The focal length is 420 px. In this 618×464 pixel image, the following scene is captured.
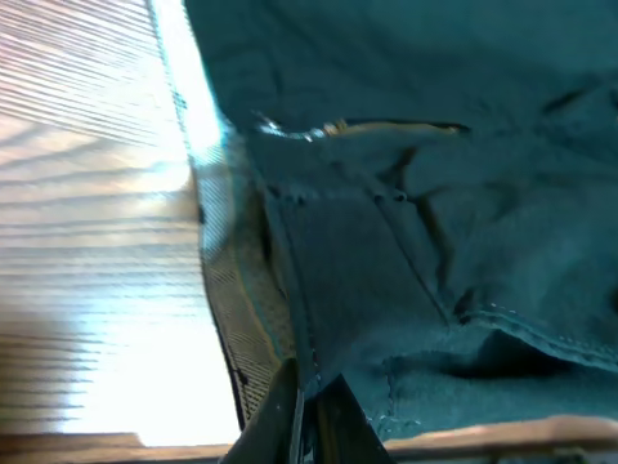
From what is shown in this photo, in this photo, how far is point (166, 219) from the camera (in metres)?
0.26

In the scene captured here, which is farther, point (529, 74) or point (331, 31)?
point (529, 74)

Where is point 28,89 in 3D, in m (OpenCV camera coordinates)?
(-0.150, -0.076, 0.223)

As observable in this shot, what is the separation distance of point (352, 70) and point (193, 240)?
152 mm

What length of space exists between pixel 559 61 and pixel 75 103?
35.3 centimetres

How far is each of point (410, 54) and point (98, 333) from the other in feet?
0.90

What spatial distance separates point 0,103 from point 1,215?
6.0cm

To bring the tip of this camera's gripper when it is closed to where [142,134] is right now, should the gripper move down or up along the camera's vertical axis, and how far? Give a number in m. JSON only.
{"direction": "up", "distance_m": 0.091}

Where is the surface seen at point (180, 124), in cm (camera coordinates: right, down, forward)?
(-7.8, -6.5, 25.5)

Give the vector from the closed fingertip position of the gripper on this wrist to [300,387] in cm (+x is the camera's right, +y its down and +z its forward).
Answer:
(-0.1, -0.5, -1.6)

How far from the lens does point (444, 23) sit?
0.968 ft

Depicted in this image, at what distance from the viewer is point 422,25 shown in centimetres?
28.9

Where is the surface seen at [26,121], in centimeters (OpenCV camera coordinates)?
(-15.3, -6.0, 22.6)

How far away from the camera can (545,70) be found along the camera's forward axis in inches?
12.99

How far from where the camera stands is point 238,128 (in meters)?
0.26

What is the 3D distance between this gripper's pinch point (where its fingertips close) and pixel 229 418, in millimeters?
234

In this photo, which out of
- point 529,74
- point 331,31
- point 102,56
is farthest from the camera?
point 529,74

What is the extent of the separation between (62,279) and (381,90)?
0.23 meters

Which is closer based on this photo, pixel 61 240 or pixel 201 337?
pixel 61 240

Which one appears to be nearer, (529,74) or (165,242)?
(165,242)

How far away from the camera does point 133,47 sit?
0.24 m

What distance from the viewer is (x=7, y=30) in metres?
0.22

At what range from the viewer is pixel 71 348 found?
253 millimetres

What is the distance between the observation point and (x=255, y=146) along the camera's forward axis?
266 mm

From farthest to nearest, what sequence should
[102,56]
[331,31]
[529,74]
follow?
[529,74]
[331,31]
[102,56]

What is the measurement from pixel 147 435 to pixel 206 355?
65mm

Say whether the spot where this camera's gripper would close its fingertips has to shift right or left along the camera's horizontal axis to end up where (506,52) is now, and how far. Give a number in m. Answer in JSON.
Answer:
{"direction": "right", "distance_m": 0.151}
